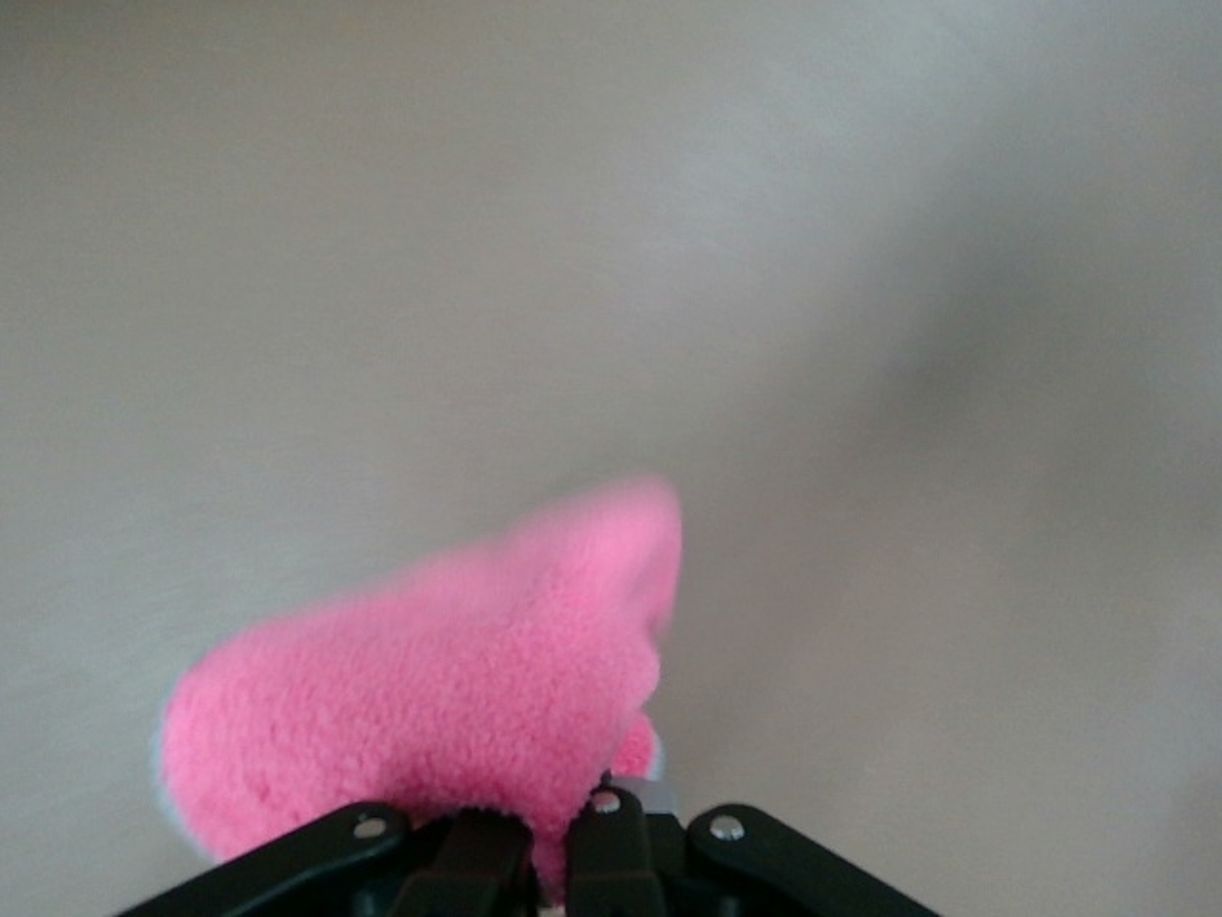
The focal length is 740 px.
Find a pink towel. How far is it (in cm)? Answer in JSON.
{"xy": [485, 682], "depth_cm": 13.4}
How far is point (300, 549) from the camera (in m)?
0.300
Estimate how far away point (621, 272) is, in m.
0.392
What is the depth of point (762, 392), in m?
0.399
